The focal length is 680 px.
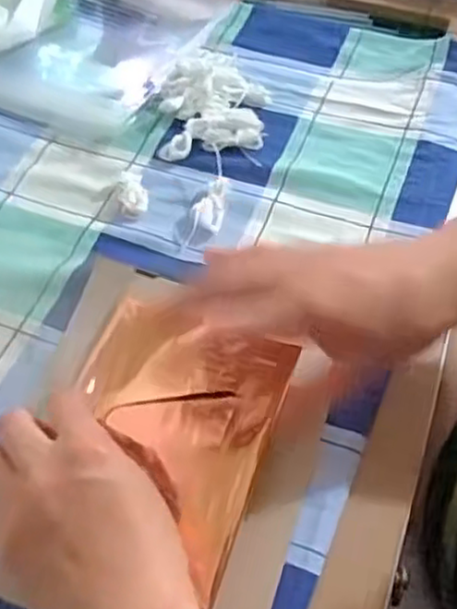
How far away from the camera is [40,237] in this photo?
17.95 inches

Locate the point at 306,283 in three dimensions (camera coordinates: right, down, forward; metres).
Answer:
(0.036, -0.010, 0.309)

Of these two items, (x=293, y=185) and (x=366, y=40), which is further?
(x=366, y=40)

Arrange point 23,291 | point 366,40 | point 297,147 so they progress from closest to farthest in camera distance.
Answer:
point 23,291 < point 297,147 < point 366,40

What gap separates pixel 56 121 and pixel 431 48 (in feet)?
0.968

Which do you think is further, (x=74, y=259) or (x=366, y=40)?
(x=366, y=40)

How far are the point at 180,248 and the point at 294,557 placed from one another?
0.200 metres

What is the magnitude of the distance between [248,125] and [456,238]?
0.699 ft

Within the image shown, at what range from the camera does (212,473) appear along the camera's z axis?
0.361 m

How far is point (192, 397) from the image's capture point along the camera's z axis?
377 millimetres

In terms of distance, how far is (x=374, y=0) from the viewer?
573 millimetres

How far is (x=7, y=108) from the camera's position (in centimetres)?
52.1

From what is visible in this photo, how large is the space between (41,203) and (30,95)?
0.357ft

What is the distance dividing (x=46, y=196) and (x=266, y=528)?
26.8 centimetres

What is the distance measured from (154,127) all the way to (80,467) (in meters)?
0.280

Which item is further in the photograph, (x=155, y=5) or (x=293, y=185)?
(x=155, y=5)

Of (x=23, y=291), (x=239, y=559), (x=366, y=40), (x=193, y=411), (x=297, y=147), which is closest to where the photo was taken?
(x=239, y=559)

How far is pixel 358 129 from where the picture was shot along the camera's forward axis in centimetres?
48.7

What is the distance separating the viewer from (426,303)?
308mm

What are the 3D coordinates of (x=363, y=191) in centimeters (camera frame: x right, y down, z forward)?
(9.1, -7.7, 45.6)

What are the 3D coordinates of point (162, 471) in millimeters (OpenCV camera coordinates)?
(-35, 88, 371)

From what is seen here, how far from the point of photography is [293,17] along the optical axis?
56.8 centimetres

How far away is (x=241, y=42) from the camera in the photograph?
21.96 inches
